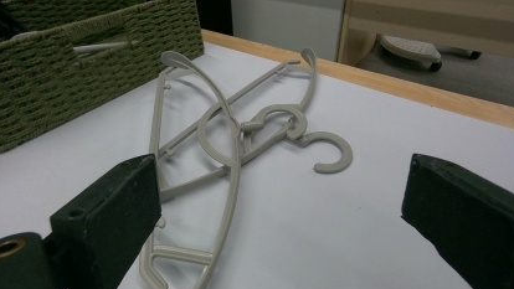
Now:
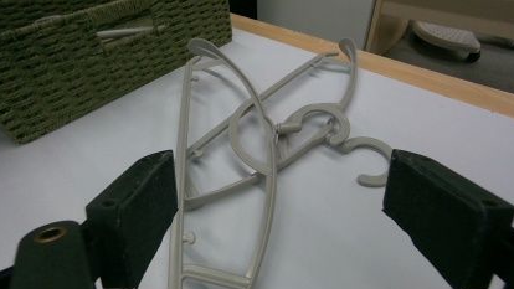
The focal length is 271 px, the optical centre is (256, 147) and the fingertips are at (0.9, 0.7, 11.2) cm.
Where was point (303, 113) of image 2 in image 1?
[265, 113]
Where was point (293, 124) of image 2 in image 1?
[256, 122]
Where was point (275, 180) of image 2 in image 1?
[238, 171]
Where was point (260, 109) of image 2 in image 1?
[226, 112]
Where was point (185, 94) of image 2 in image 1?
[158, 101]
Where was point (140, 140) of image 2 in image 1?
[117, 145]
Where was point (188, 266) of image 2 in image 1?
[158, 246]
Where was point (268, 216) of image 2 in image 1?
[231, 201]
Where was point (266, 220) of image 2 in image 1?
[229, 204]
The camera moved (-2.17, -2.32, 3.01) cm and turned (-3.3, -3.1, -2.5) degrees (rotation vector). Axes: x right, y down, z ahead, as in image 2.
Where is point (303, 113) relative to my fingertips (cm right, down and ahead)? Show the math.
Match in image 1: (265, 113)
Lens distortion: small
Corrected for the turn = (265, 113) rotated by (3.3, 3.1, 2.5) degrees = (282, 98)
Shift in x = 282 - 303 = -21 px
Pixels from centre = 282 - 256 = 26 px
Depth = (focal length * move right - pixels from centre * move ahead) / shift = (271 * (-2.17) - 26 * 3.01) / (-21) = (-588.07 - 78.26) / (-21) = -666.33 / (-21) = 31.7 cm
Right of the camera = (x - centre x) * depth / focal length = (303 - 256) * 31.7 / 271 = 5.5 cm
Down from the camera = (y - centre y) * depth / focal length = (113 - 147) * 31.7 / 271 = -4.0 cm
From the fingertips = (right, down, depth) - fingertips = (5.5, -4.0, 31.7) - (0.9, 0.7, 11.2) = (4.6, -4.7, 20.5) cm
Would closing now pinch that exact spot? no
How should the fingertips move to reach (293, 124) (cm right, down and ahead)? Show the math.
Match in image 1: (256, 122)
Lens distortion: small
Corrected for the turn = (256, 122) rotated by (3.3, 3.1, 2.5) degrees = (272, 106)
Shift in x = 272 - 293 = -21 px
Pixels from centre = 272 - 256 = 16 px
Depth = (focal length * move right - pixels from centre * move ahead) / shift = (271 * (-2.17) - 16 * 3.01) / (-21) = (-588.07 - 48.16) / (-21) = -636.23 / (-21) = 30.3 cm
Right of the camera = (x - centre x) * depth / focal length = (293 - 256) * 30.3 / 271 = 4.1 cm
Down from the camera = (y - centre y) * depth / focal length = (124 - 147) * 30.3 / 271 = -2.6 cm
From the fingertips = (right, down, depth) - fingertips = (4.1, -2.6, 30.3) - (0.9, 0.7, 11.2) = (3.2, -3.3, 19.1) cm
Would closing now pinch that exact spot? no
